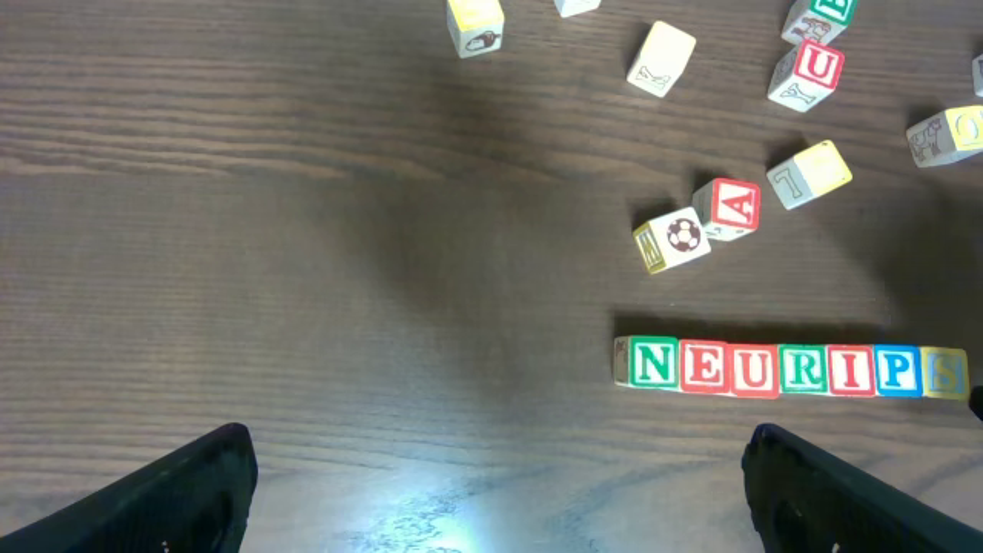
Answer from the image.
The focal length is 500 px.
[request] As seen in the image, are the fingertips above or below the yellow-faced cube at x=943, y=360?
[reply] below
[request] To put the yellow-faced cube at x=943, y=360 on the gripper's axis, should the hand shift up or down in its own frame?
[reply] down
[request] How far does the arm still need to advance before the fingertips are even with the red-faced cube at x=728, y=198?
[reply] approximately 22.5 centimetres
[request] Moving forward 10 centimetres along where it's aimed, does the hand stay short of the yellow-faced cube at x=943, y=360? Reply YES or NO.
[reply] YES
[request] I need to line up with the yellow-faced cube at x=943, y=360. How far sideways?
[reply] 27.1 centimetres to the right
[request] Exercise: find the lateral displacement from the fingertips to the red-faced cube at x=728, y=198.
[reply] 14.3 centimetres to the right
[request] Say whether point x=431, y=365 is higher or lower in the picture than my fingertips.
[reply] higher
